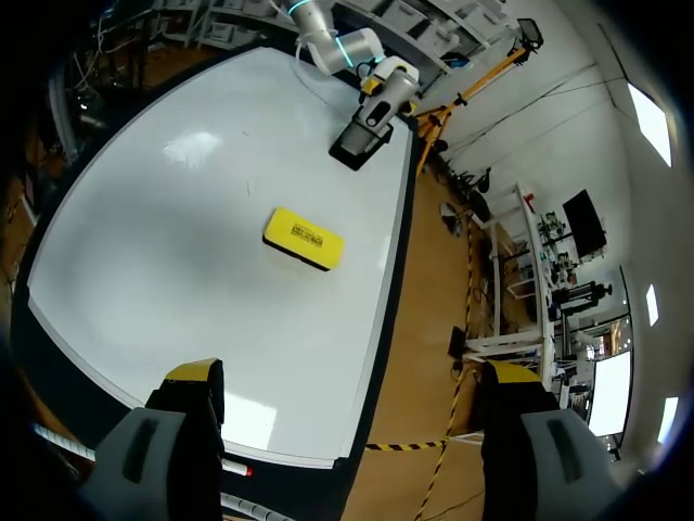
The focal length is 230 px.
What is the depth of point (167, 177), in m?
0.235
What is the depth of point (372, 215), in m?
0.416
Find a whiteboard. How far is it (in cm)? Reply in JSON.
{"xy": [179, 282], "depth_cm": 21.9}
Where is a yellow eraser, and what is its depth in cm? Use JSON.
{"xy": [290, 233], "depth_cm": 29.3}
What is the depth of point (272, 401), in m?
0.235
